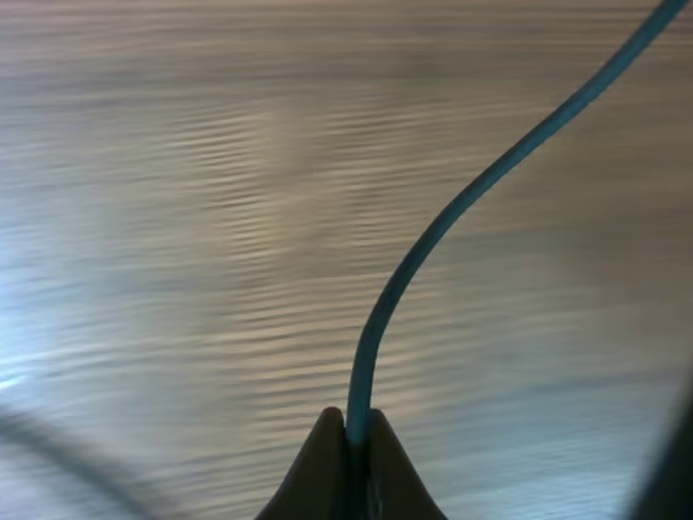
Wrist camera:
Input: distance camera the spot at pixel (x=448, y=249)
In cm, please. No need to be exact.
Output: roughly 14 cm
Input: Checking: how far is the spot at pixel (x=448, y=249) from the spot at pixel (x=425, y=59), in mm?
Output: roughly 60 mm
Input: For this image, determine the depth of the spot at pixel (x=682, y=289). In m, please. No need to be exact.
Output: roughly 0.15 m
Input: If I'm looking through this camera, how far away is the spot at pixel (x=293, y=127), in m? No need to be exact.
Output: roughly 0.14 m
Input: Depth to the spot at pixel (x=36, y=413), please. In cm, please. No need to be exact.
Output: roughly 13 cm
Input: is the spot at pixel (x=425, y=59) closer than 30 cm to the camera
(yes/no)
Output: yes
